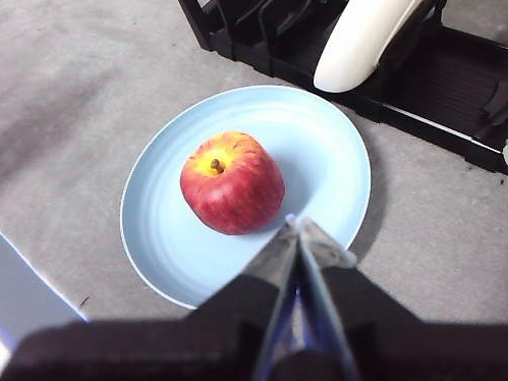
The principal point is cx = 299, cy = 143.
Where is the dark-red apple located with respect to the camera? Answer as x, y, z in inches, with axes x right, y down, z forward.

(-1.8, 1.1, 11.9)

